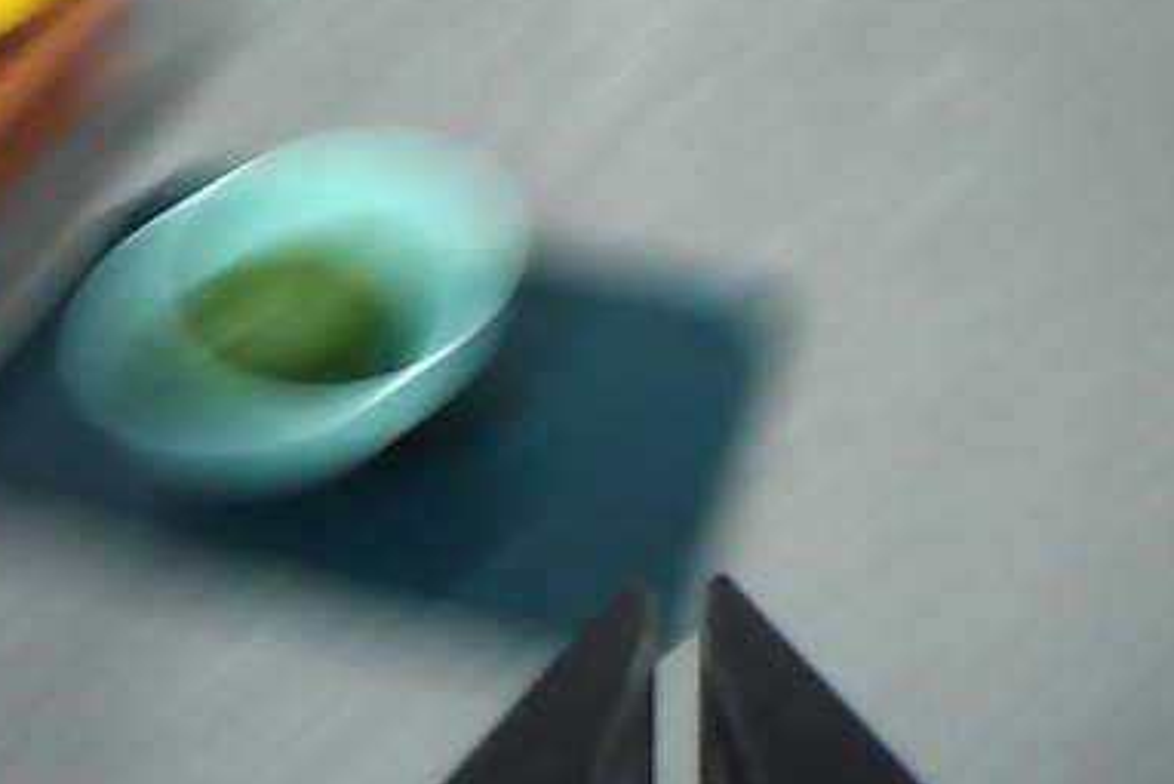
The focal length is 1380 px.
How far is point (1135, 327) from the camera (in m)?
0.53
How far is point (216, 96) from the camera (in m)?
0.62
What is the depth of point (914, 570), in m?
0.45
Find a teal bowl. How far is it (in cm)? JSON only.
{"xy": [404, 204], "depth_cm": 48.5}
